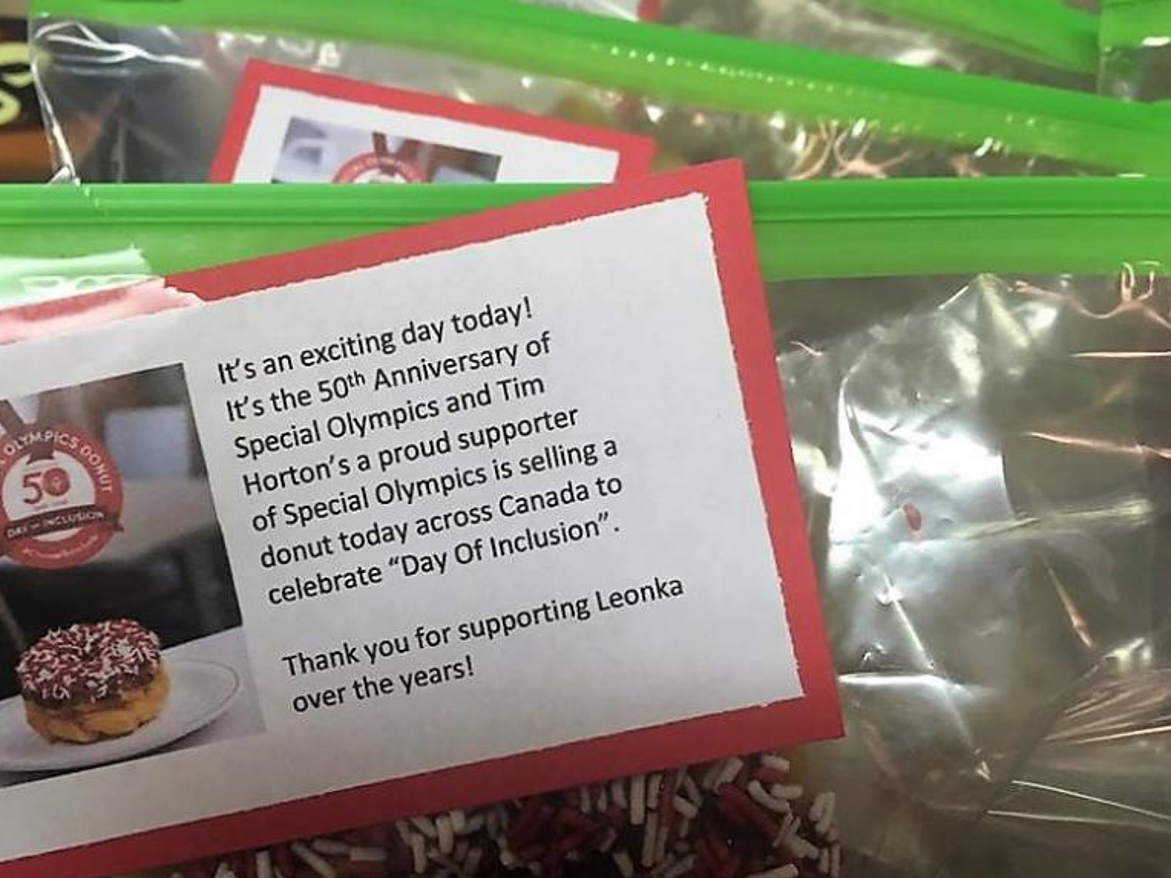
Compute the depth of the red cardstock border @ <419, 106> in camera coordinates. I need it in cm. Depth: 29.5 centimeters.
